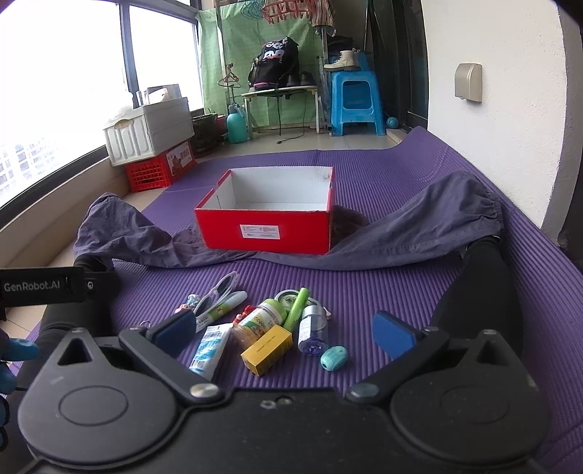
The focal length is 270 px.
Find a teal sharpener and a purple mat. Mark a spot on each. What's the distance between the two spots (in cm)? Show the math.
Teal sharpener: at (333, 358), depth ≈ 33.3 cm
Purple mat: at (364, 292), depth ≈ 45.5 cm
Offset across the image ≈ 10.1 cm
Depth offset = 45.5 - 33.3 = 12.2 cm
Distance = sqrt(offset across the image^2 + depth offset^2) = sqrt(10.1^2 + 12.2^2) = 15.8 cm
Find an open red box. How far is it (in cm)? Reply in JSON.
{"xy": [268, 221], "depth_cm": 52.1}
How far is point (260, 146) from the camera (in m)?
1.54
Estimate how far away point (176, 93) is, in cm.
163.4
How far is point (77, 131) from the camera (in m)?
0.87
